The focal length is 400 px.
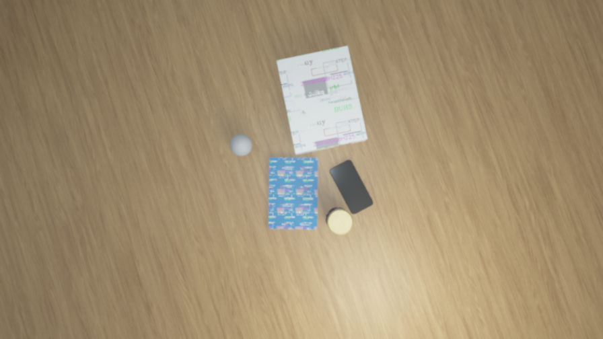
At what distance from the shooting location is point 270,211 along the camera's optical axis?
1.218 metres

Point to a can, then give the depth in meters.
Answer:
[339, 220], 1.116 meters

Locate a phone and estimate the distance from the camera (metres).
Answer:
(351, 187), 1.221 metres

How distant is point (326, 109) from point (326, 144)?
0.103m

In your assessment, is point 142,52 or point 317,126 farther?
point 142,52

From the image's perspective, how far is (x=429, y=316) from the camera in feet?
3.958

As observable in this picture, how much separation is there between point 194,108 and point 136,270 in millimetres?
531

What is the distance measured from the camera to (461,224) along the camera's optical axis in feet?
3.991

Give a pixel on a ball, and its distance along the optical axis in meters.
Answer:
(241,144), 1.176 meters

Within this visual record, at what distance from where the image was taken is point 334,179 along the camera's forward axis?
122.3cm

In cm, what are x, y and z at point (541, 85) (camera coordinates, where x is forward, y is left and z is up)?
(123.0, -74.0, 26.1)

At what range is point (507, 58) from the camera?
123.6cm

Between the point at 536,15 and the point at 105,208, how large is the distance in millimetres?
1469

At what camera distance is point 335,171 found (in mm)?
1224

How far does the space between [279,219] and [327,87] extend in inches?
16.73

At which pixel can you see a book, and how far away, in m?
(293, 193), 1.219 m

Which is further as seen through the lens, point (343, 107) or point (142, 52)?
point (142, 52)

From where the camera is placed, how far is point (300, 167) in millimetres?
1222

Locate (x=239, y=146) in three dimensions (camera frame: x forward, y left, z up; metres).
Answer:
(1.176, 0.182, 0.066)

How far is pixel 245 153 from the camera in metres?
1.192
